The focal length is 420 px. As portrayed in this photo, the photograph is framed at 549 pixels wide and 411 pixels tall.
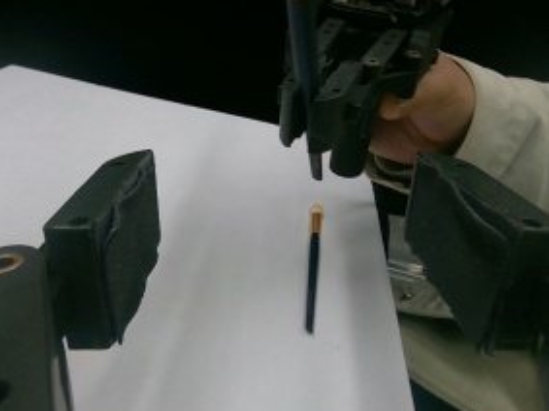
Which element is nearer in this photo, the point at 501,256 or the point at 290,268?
the point at 501,256

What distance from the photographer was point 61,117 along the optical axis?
465 millimetres

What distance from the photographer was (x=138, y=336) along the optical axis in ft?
0.823

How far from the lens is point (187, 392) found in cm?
22.8

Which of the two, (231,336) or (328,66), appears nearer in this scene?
(328,66)

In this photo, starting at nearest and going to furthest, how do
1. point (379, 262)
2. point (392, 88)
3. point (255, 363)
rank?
point (392, 88) < point (255, 363) < point (379, 262)

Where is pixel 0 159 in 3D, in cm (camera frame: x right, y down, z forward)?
(-25.1, -4.2, 37.1)

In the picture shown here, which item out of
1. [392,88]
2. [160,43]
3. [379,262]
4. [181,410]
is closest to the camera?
[392,88]

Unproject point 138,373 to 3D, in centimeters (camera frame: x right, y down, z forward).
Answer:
(-7.6, 9.3, 23.1)

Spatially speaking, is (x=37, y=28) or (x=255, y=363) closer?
(x=255, y=363)

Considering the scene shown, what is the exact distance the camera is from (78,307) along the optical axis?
7.6 centimetres

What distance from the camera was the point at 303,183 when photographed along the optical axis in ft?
1.494

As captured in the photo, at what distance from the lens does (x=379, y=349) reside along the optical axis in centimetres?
28.5

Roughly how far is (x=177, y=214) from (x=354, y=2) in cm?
22.0

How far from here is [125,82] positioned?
3.246 ft

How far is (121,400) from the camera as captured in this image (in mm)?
216

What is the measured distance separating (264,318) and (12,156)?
28.3 cm

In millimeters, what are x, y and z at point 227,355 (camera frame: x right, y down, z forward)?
(-28, 91, 254)

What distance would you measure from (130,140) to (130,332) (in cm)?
26.0

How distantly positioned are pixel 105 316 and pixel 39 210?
292mm

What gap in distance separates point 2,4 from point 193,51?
19.60 inches

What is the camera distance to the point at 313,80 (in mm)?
144

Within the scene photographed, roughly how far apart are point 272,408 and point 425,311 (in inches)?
7.75
